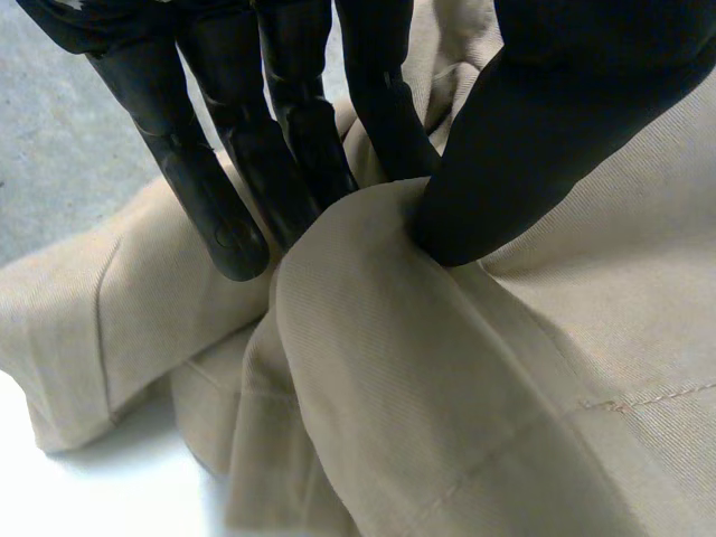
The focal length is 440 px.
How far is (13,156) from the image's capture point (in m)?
0.529

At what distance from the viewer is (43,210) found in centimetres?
55.8

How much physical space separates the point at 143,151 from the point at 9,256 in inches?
8.40

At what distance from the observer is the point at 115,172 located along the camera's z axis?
58.8 centimetres

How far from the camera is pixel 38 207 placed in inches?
21.84

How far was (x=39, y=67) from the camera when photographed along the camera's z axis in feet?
1.703

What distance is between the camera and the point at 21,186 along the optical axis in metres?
0.540

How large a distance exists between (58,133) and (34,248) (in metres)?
0.152

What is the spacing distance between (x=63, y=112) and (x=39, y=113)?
24mm

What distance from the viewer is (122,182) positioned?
0.595m

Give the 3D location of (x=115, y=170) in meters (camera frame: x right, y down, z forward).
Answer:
(-0.328, -0.137, 0.587)

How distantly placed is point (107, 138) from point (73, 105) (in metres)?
0.051

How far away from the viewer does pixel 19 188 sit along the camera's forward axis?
0.540 metres

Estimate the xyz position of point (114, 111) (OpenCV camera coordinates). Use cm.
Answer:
(-31.9, -21.1, 56.9)

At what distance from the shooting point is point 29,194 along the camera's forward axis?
0.546m

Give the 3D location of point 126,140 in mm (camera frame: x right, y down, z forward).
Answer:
(-312, -177, 585)
